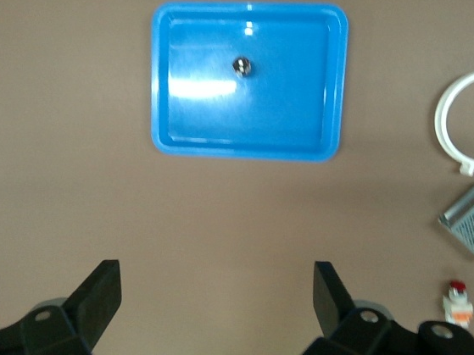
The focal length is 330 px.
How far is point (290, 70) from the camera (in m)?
0.59
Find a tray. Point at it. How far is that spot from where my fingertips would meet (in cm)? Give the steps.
Where the fingertips would meet: pixel (216, 279), depth ≈ 16.4 cm
Tray: pixel (286, 109), depth ≈ 59.6 cm
Ahead = object depth − fingertip depth = 59.6 − 16.4 = 43.2 cm
Right of the fingertips ≈ 9.8 cm
Down from the fingertips ≈ -14.5 cm
Total distance = √(ahead² + right² + down²) = √(43.2² + 9.8² + (-14.5)²) = 46.6 cm
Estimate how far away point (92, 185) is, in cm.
64.4
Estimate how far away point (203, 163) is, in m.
0.62
